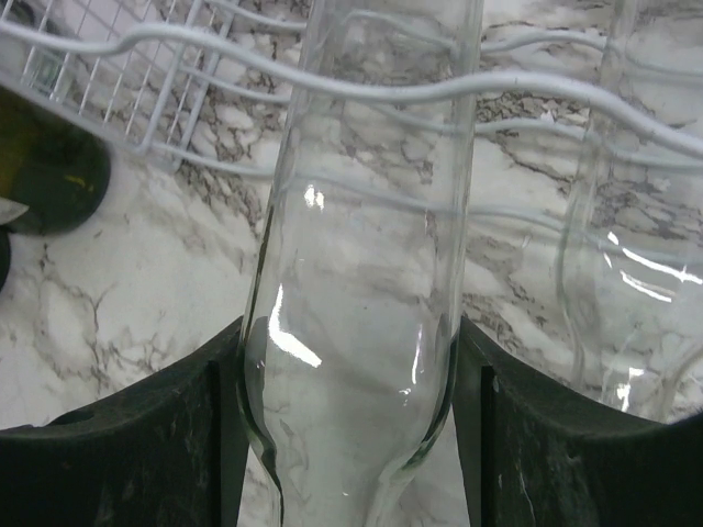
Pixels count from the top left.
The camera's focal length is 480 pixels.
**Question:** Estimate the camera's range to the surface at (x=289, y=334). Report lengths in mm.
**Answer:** 114

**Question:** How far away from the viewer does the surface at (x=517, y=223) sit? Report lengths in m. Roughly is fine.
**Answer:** 0.21

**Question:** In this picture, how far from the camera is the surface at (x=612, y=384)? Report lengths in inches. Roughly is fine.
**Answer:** 7

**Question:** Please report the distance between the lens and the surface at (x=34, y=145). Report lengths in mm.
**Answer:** 228

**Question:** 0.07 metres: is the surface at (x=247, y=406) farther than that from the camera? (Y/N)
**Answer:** Y

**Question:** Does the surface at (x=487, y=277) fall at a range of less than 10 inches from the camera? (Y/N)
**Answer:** Y

